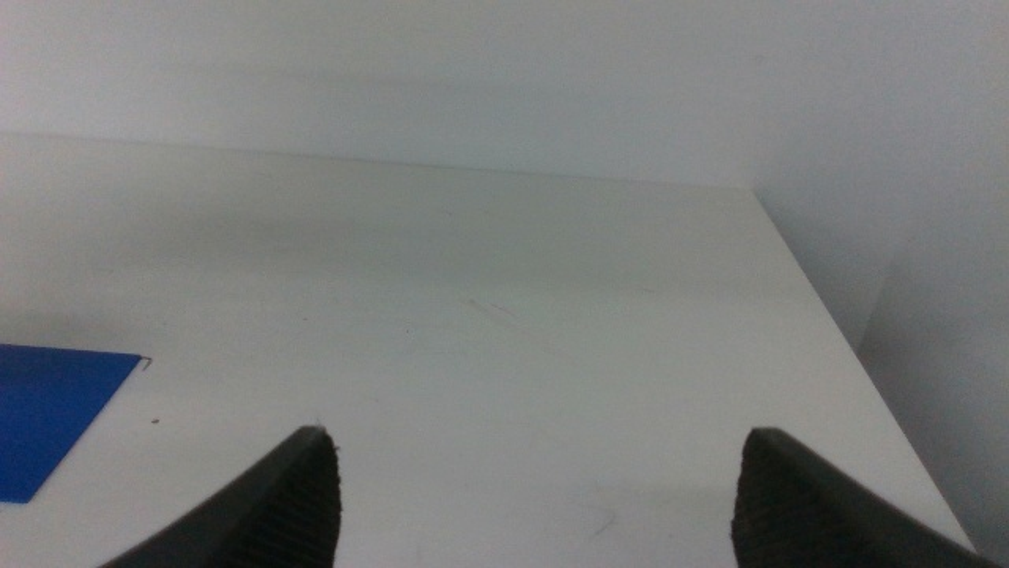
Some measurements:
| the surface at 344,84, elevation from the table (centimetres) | 6.8 |
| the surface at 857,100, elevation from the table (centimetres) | 8.5 |
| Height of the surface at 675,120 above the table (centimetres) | 5.8 |
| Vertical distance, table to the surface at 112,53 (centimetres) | 8.0 |
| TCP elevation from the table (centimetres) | 14.4 |
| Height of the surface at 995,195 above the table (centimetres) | 4.4 |
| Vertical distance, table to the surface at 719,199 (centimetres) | 0.0 |
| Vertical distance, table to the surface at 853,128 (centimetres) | 6.2 |
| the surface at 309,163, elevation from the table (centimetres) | 0.0 |
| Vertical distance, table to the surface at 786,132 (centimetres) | 5.4 |
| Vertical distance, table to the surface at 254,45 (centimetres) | 9.5 |
